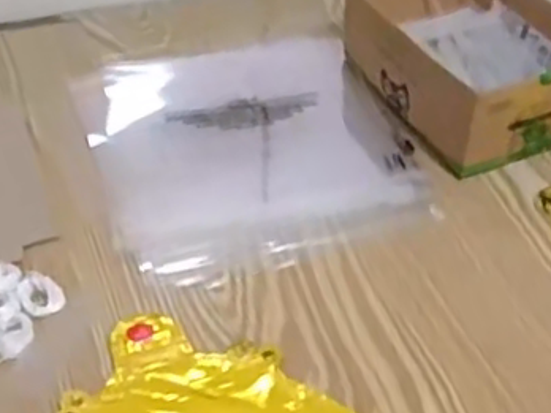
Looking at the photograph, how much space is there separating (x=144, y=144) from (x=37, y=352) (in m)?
0.193

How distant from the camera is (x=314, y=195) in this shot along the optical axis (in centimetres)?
61.5

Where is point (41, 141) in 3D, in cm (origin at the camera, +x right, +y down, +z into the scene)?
(-16.7, -4.6, 66.6)

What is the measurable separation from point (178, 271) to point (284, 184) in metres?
0.105

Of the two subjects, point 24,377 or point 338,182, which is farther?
point 338,182

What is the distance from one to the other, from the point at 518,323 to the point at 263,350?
0.149 m

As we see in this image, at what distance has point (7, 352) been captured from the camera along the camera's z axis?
509mm

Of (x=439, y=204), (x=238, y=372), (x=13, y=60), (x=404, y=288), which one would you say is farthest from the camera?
(x=13, y=60)

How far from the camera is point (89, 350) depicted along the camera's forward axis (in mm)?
513

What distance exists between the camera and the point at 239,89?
69.6 cm

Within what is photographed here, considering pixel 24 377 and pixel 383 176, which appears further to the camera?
pixel 383 176

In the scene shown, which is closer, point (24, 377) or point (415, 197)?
point (24, 377)

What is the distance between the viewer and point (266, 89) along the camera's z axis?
699 mm

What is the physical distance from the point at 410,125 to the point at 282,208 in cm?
12.7

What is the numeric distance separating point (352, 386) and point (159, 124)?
26.9 cm

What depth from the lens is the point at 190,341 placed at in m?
0.518

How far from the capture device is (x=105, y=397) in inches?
18.99

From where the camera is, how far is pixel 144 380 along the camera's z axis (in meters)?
0.493

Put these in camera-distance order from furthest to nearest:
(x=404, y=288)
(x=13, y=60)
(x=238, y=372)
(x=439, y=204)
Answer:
(x=13, y=60) > (x=439, y=204) > (x=404, y=288) > (x=238, y=372)

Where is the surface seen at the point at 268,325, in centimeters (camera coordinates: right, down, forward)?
(-0.4, 6.8, 52.8)

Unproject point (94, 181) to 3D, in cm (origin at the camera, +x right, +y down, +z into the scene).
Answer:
(-12.2, -1.7, 62.5)

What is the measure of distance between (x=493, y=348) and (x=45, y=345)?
250mm

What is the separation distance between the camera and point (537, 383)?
1.621 ft
